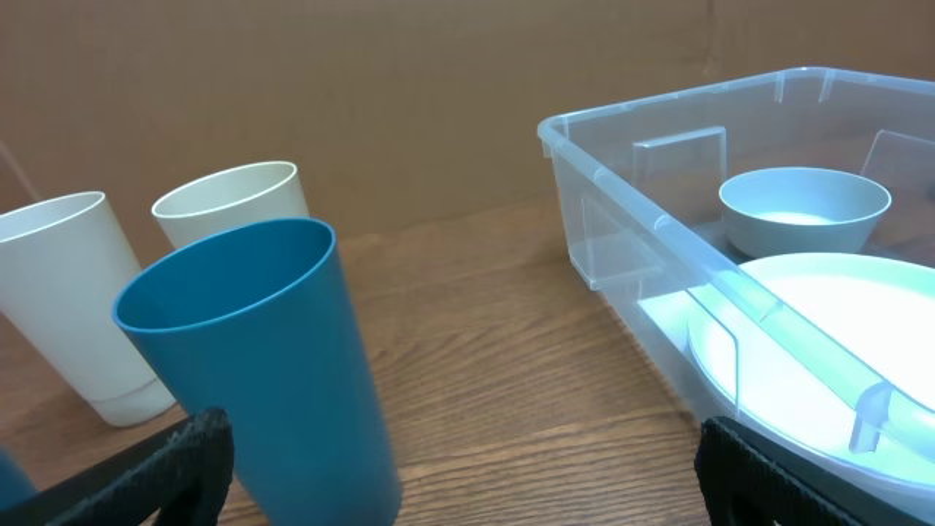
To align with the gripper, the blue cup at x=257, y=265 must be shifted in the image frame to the right.
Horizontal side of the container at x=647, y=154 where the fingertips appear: left
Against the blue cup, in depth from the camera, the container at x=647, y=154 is farther.
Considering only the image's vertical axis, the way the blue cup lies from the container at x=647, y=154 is down.
